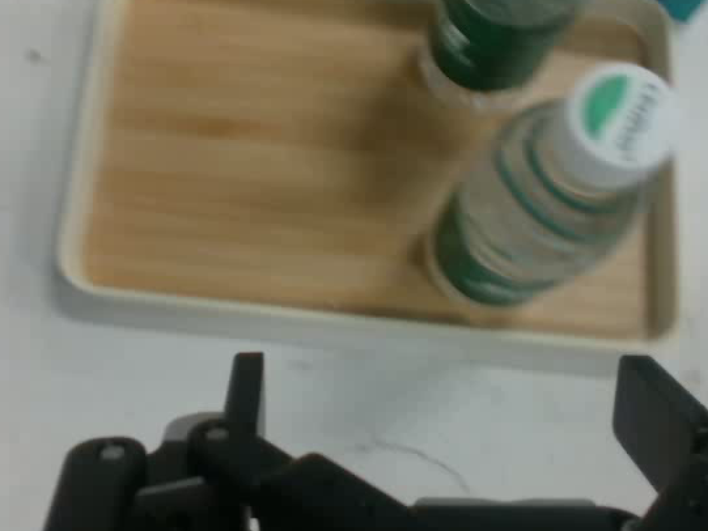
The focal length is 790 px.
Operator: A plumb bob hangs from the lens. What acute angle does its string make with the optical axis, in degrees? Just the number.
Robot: 14
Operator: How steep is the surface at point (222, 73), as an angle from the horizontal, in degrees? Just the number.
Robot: 1
